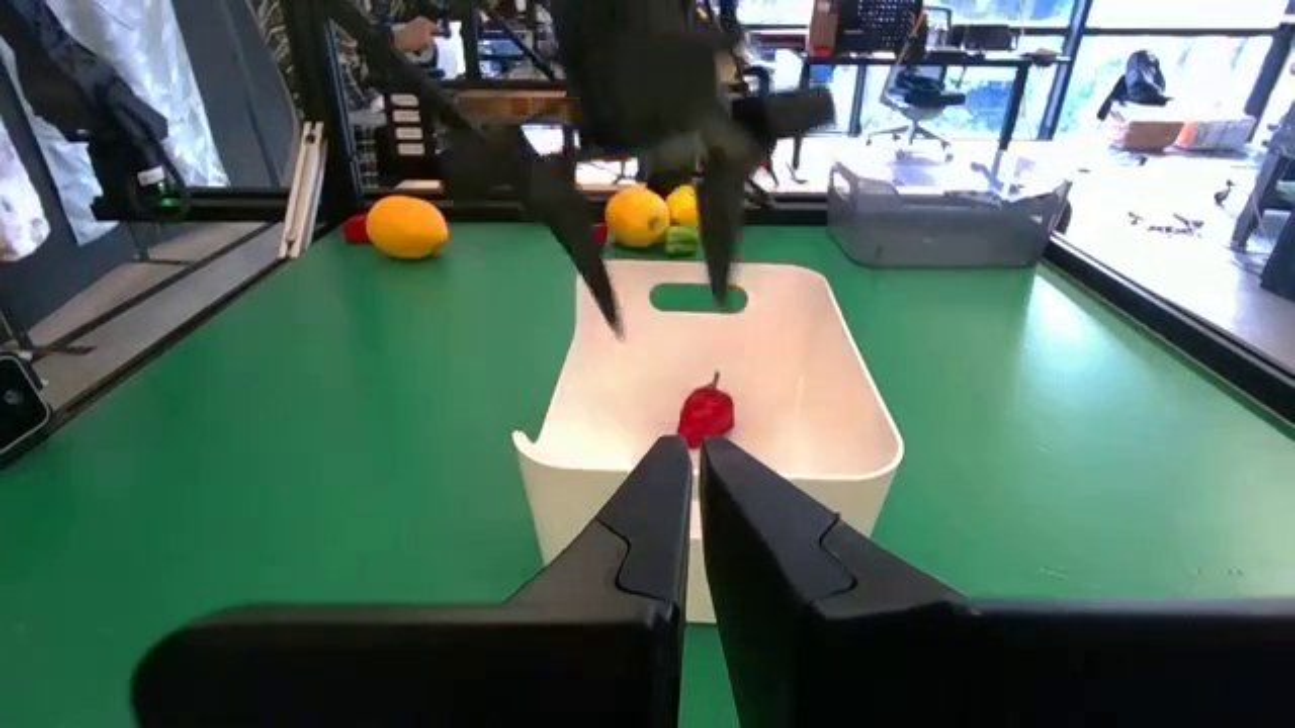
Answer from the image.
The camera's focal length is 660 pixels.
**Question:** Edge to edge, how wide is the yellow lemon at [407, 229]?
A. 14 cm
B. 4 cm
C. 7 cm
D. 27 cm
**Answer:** C

